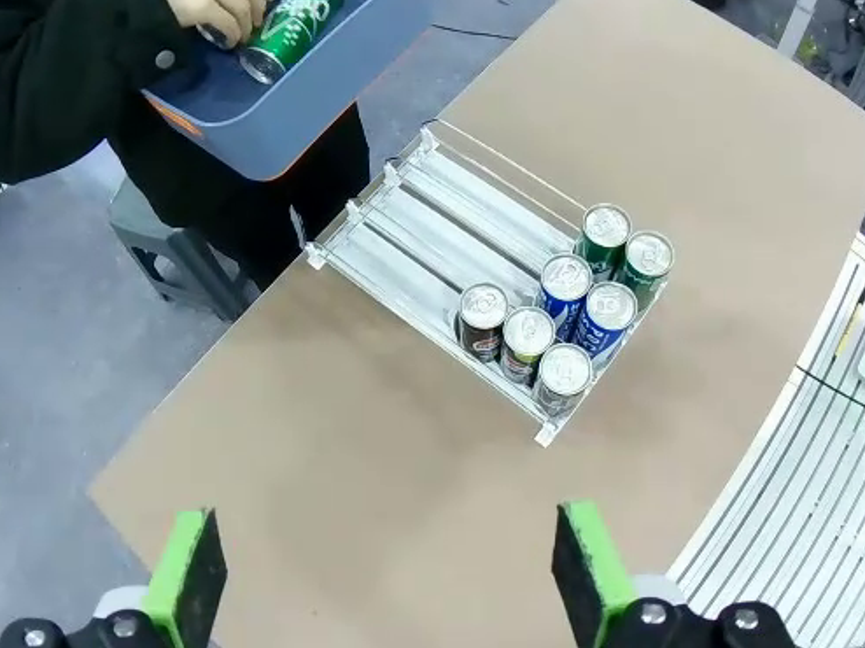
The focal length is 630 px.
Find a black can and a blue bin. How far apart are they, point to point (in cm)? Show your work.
Black can: at (482, 314), depth ≈ 62.1 cm
Blue bin: at (256, 126), depth ≈ 48.9 cm
Offset across the image ≈ 25.1 cm
Depth offset = 62.1 − 48.9 = 13.2 cm
Distance = √(offset across the image² + depth offset²) = √(25.1² + 13.2²) = 28.4 cm
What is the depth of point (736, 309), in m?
0.71
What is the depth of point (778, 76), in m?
0.83
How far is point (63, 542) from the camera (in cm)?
158.3
